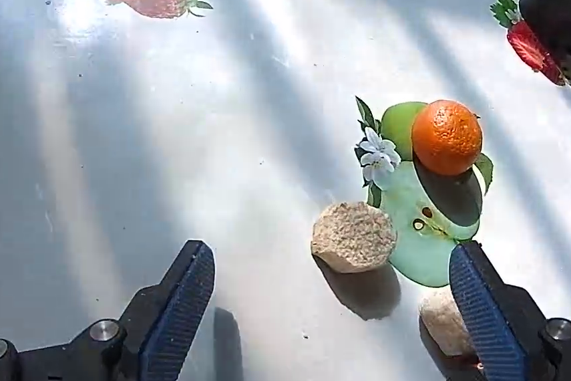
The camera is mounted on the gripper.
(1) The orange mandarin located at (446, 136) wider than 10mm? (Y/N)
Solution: Y
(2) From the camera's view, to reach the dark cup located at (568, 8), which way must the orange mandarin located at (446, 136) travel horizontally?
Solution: right
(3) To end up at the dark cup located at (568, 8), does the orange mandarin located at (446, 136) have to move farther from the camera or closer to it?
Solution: farther
